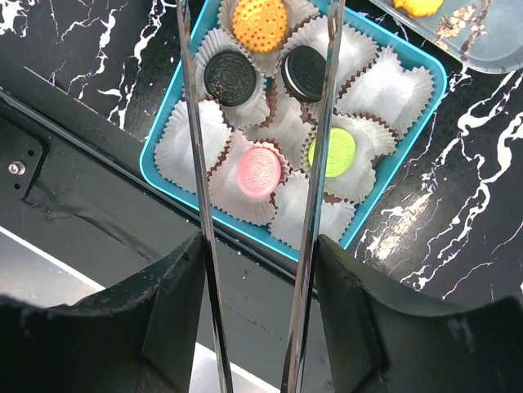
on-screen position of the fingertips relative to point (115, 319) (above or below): above
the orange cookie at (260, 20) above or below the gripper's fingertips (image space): above
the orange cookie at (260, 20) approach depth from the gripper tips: 20 cm
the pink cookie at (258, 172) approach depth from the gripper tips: 12 cm
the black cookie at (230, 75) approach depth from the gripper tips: 18 cm
